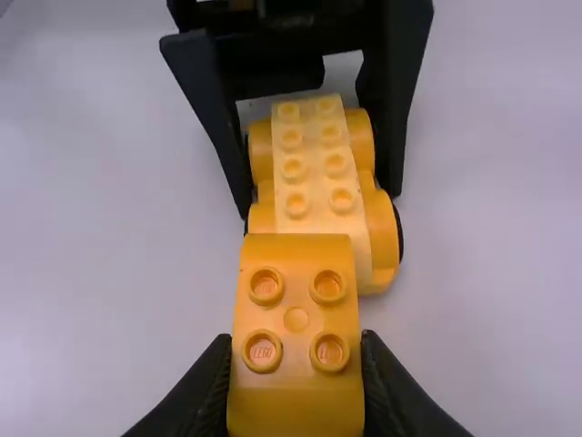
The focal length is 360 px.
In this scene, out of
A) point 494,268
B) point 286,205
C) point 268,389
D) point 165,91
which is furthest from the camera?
point 165,91

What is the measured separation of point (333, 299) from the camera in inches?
3.46

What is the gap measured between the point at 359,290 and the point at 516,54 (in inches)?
7.61

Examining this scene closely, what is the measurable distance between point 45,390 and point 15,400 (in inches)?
0.45

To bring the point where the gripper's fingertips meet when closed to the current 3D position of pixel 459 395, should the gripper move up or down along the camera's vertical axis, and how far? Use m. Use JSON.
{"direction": "down", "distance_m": 0.027}

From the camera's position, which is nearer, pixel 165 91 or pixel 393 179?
pixel 393 179

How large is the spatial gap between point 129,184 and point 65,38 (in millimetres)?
184

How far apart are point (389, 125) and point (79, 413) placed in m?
0.168

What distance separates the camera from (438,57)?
0.738 feet

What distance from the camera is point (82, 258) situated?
174 millimetres

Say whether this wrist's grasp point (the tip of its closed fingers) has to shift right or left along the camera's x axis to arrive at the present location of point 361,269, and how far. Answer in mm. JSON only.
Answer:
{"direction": "right", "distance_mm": 24}

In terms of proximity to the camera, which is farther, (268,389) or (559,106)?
(559,106)

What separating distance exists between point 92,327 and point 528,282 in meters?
0.186

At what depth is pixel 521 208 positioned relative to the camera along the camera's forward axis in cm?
16.4

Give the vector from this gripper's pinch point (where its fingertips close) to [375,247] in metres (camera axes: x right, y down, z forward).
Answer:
(0.029, -0.026, 0.033)

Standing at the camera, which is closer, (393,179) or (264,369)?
(264,369)

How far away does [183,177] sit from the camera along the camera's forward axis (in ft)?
0.637

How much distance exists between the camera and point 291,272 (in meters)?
0.095

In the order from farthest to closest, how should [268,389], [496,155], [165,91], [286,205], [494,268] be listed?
[165,91], [496,155], [494,268], [286,205], [268,389]

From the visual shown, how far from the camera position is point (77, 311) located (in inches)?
6.26

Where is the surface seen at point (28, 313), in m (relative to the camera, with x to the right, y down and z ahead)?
(-0.120, 0.041, 0.161)

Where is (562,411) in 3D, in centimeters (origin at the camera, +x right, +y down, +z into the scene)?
(9.3, 6.4, 12.1)

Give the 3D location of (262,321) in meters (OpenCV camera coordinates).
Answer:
(-0.007, 0.025, 0.088)

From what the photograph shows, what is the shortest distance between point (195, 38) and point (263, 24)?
2.9cm

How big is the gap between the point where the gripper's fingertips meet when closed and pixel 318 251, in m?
0.028

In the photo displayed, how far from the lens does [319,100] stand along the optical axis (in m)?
0.158

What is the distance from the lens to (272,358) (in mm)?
83
